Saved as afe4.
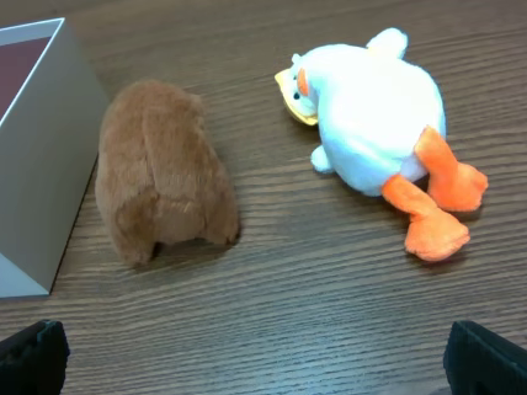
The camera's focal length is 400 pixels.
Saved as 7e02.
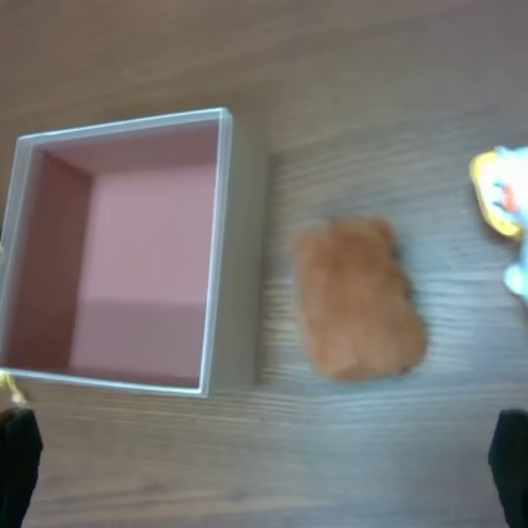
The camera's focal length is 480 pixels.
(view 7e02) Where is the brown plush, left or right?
right

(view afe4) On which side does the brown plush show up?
left

